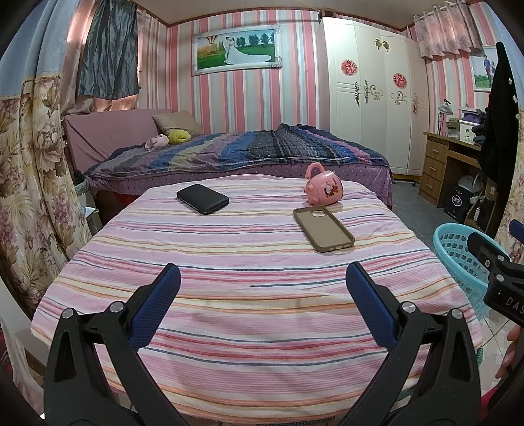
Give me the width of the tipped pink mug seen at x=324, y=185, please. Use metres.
0.086 m
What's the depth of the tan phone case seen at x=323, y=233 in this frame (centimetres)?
35.8 cm
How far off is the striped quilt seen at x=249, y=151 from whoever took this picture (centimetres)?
111.1 cm
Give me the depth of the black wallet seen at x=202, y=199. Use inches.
19.5 in
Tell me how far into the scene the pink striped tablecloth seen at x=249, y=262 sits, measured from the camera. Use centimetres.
29.8 cm
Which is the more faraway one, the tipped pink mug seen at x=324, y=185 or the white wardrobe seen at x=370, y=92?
the white wardrobe
